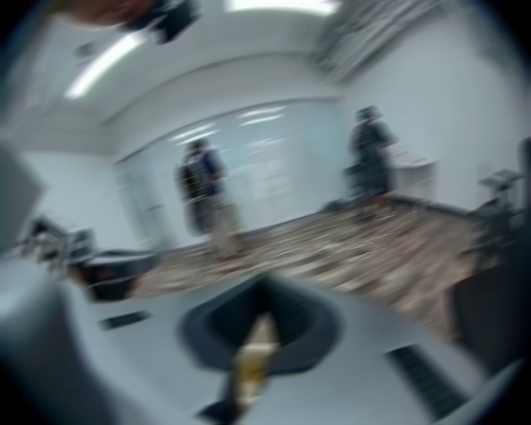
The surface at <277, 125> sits 2.24m from the camera.
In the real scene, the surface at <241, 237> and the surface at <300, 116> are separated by 2.65m, point to point.
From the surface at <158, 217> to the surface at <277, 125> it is 3.16m.
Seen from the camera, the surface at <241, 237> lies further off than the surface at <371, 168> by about 1.00m.
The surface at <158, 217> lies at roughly 2.42m from the camera.
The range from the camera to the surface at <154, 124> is 1.91m.
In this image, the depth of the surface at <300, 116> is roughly 2.22m.
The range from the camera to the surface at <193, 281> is 1.43m.
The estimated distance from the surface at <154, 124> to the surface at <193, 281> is 3.05m.
